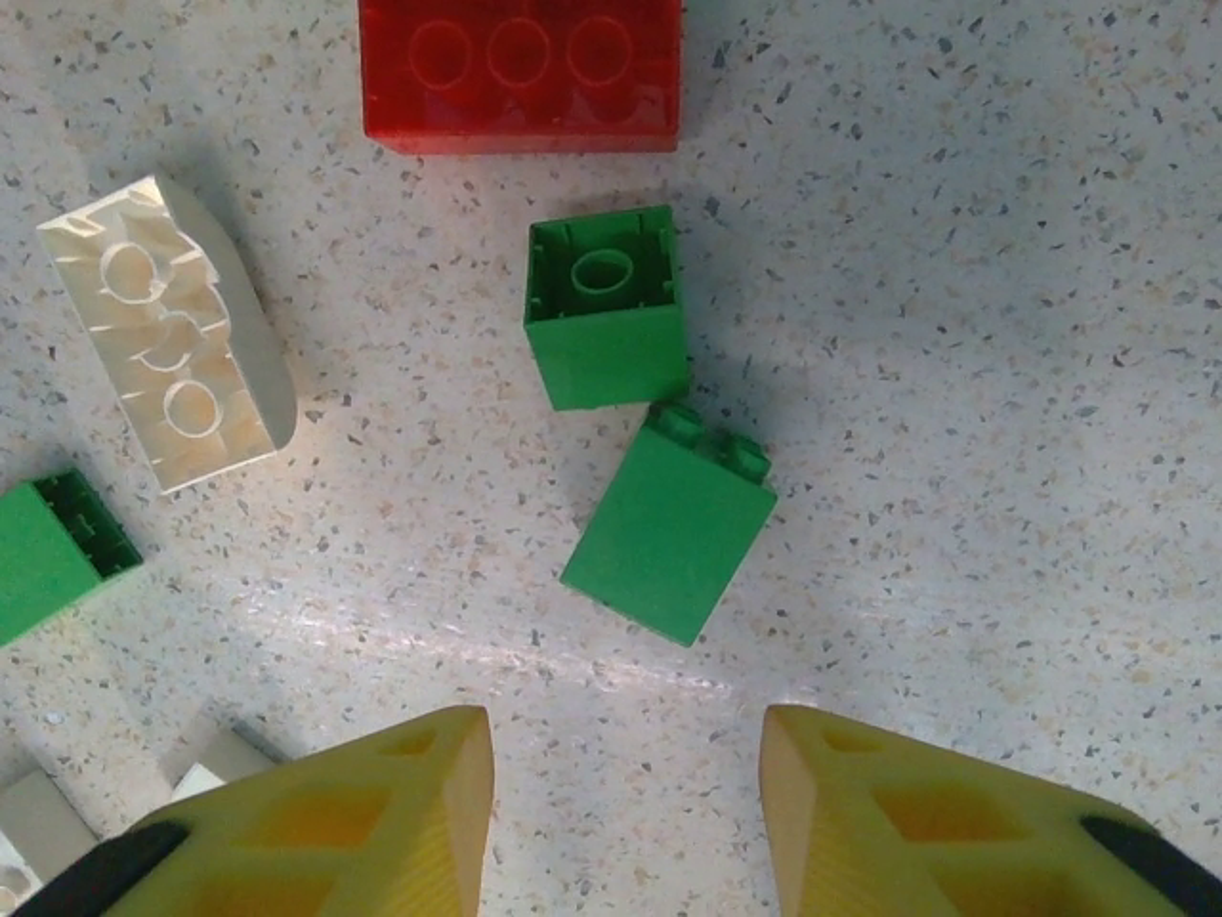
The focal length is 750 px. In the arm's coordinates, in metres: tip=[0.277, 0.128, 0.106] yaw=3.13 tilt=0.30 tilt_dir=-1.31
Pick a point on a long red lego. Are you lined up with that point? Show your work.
Long red lego: at (464, 75)
Where the gripper would land: (647, 578)
Gap right in the image: about -0.037 m
Gap up in the image: about 0.103 m
Image right, in the arm's axes = (cos(yaw), sin(yaw)) = (cos(3.13), sin(3.13)) = (-1.000, 0.012)
Image up, in the arm's axes = (-sin(yaw), cos(yaw)) = (-0.012, -1.000)
Move = gap right * image right + gap up * image up = -0.037 * (-1.000, 0.012) + 0.103 * (-0.012, -1.000) = (0.036, -0.103) m
Target = tip + move = (0.277, 0.128) + (0.036, -0.103) = (0.313, 0.025) m
Length of the move = sqrt(0.036^2 + (-0.103)^2) = 0.109 m
Lined up (within 0.02 m)? 0.109 >= 0.02, so no
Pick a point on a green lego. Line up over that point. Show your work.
Green lego: at (684, 507)
Where the gripper would land: (647, 578)
Gap right in the image: about 0.007 m
Gap up in the image: about 0.016 m
Image right, in the arm's axes = (cos(yaw), sin(yaw)) = (cos(3.13), sin(3.13)) = (-1.000, 0.012)
Image up, in the arm's axes = (-sin(yaw), cos(yaw)) = (-0.012, -1.000)
Move = gap right * image right + gap up * image up = 0.007 * (-1.000, 0.012) + 0.016 * (-0.012, -1.000) = (-0.007, -0.016) m
Target = tip + move = (0.277, 0.128) + (-0.007, -0.016) = (0.270, 0.112) m
Length of the move = sqrt((-0.007)^2 + (-0.016)^2) = 0.017 m
Lined up already (within 0.02 m)? 0.017 < 0.02, so yes
